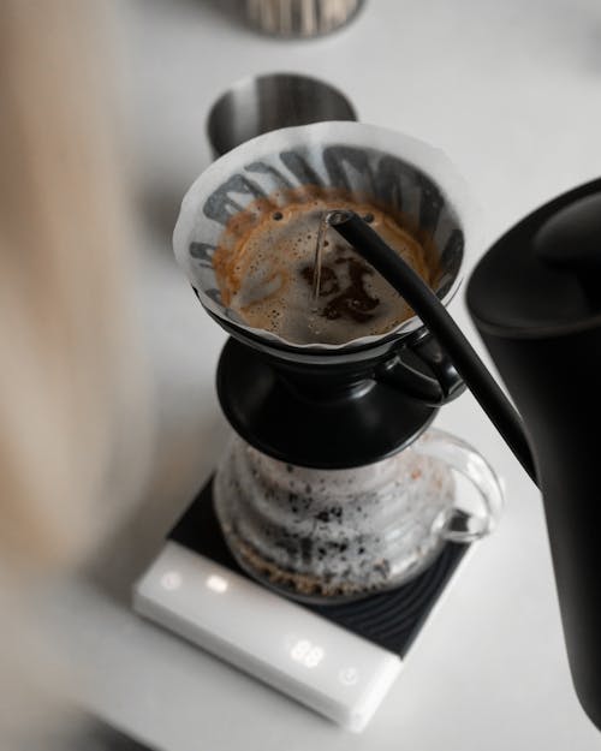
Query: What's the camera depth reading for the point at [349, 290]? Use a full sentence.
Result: From the lens, the point at [349, 290] is about 0.741 metres away.
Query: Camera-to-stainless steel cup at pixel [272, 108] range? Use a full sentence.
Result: The stainless steel cup at pixel [272, 108] has a depth from the camera of 1.029 metres.
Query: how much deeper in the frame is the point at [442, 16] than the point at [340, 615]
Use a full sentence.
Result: The depth offset of the point at [442, 16] relative to the point at [340, 615] is 0.278 metres.
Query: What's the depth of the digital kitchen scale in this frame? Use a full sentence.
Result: The photo places the digital kitchen scale at a depth of 0.856 metres.
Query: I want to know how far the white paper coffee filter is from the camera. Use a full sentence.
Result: From where the picture was taken, the white paper coffee filter is about 0.765 metres away.
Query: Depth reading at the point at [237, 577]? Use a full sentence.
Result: In this image, the depth of the point at [237, 577] is roughly 0.871 metres.
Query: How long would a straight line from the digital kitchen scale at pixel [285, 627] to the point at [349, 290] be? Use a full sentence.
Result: The point at [349, 290] lies at a distance from the digital kitchen scale at pixel [285, 627] of about 0.191 metres.
